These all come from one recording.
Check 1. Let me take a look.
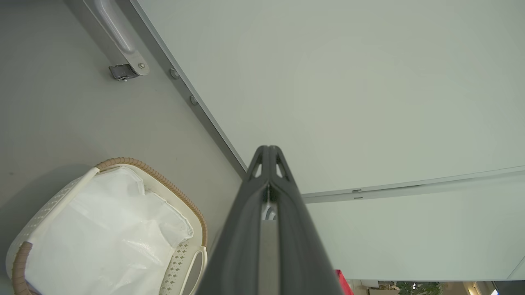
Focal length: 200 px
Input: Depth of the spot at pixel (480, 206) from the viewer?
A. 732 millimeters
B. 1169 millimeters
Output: A. 732 millimeters
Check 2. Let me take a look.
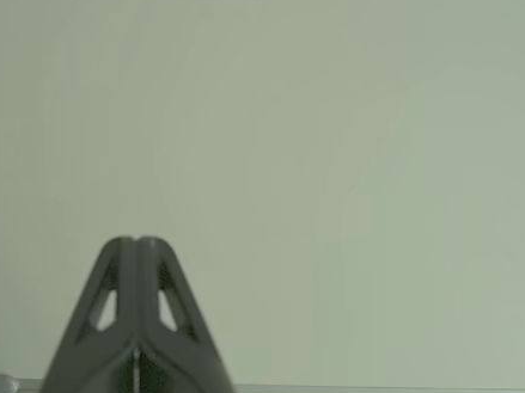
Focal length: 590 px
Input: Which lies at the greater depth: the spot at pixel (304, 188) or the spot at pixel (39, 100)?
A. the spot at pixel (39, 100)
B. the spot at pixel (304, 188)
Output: B. the spot at pixel (304, 188)
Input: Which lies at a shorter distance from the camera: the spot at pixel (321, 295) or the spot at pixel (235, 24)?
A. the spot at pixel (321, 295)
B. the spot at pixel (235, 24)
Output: B. the spot at pixel (235, 24)
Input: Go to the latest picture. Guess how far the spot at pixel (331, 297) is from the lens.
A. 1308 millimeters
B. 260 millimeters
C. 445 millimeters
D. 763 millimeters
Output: D. 763 millimeters
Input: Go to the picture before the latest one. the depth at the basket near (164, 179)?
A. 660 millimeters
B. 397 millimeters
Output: B. 397 millimeters
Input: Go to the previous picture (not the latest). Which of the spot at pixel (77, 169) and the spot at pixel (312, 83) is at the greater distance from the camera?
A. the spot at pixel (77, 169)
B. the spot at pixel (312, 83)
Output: B. the spot at pixel (312, 83)
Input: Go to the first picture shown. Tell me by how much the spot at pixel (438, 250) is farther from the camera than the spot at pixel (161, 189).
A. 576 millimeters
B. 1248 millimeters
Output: A. 576 millimeters
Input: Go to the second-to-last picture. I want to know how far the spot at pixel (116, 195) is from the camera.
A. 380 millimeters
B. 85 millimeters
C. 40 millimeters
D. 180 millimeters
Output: A. 380 millimeters
